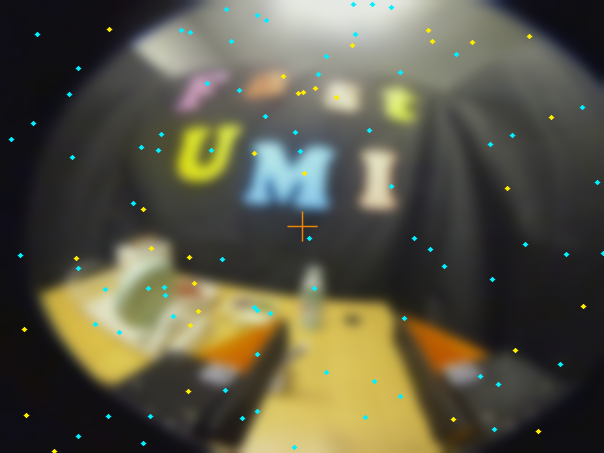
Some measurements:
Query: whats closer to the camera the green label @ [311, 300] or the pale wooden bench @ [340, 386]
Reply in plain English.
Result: Comparing how far the green label @ [311, 300] and the pale wooden bench @ [340, 386] are from the camera, the nearer is the pale wooden bench.
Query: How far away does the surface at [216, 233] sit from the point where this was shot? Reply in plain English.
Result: The camera is separated from the surface at [216, 233] by 89.3 cm.
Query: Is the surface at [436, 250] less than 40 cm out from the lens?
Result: No
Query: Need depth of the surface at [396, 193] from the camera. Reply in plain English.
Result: From the lens, the surface at [396, 193] is about 85.8 cm away.
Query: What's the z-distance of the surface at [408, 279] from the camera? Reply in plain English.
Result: From where the picture was taken, the surface at [408, 279] is about 84.7 cm away.
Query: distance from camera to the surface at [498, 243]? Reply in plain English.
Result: Seen from the camera, the surface at [498, 243] lies at a depth of 47.4 cm.
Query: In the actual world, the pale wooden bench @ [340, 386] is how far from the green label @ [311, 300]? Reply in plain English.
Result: From the pale wooden bench @ [340, 386] to the green label @ [311, 300] it is 24.9 cm.
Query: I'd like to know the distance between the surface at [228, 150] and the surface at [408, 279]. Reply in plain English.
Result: Between the surface at [228, 150] and the surface at [408, 279], the distance is 105.5 cm.
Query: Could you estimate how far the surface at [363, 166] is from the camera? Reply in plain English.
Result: The distance between the lens and the surface at [363, 166] is 87.2 cm.
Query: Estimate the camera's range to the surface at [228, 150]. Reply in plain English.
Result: From the lens, the surface at [228, 150] is about 89.6 cm away.
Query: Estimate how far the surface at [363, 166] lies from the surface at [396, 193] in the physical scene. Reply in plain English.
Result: From the surface at [396, 193] to the surface at [363, 166] it is 19.7 cm.
